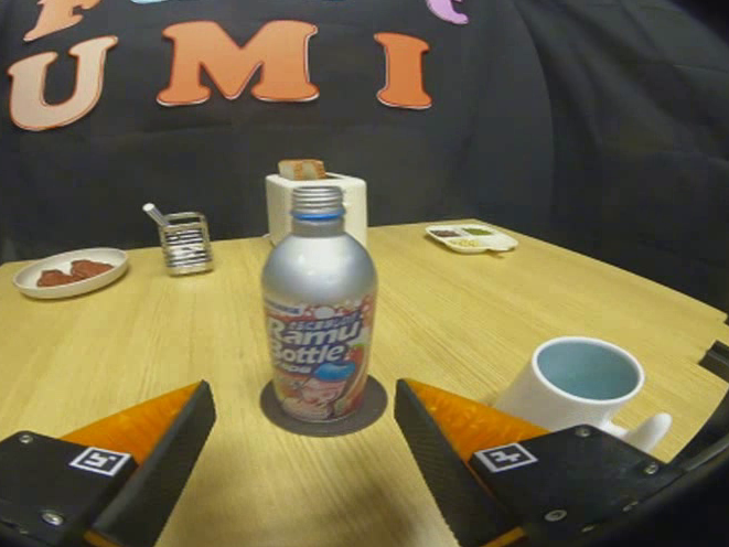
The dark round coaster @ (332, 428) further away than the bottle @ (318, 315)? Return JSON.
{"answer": true}

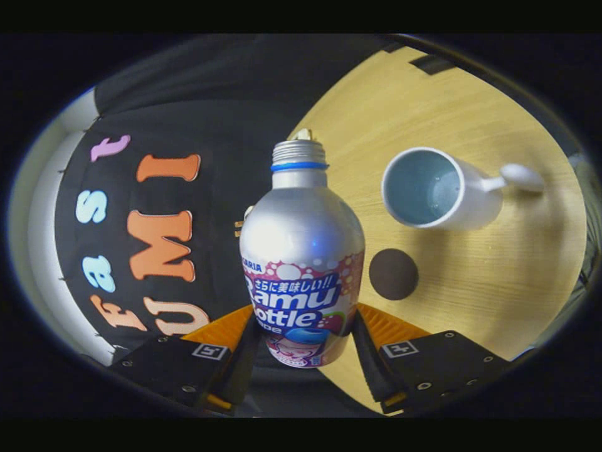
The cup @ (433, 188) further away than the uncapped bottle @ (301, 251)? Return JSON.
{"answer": true}

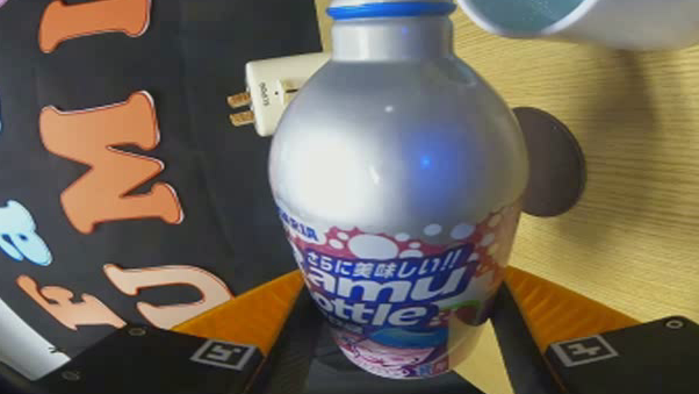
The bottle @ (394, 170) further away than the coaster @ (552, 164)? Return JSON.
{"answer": false}

